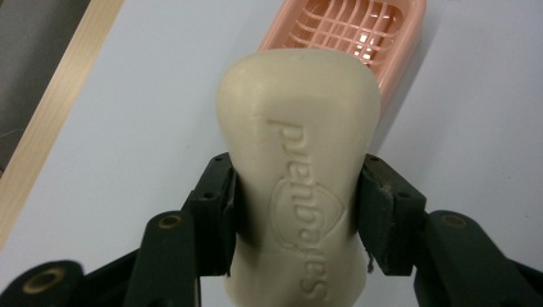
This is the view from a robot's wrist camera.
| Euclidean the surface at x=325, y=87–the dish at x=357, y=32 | 13.5 centimeters. |
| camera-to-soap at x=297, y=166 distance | 7.9 centimeters. |
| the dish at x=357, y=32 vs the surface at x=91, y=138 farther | The surface at x=91, y=138. |
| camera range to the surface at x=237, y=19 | 23.9 centimeters. |
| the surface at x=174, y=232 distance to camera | 6.5 centimeters. |
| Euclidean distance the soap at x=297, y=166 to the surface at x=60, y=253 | 28.6 centimeters. |
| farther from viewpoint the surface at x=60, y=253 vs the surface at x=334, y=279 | The surface at x=60, y=253. |
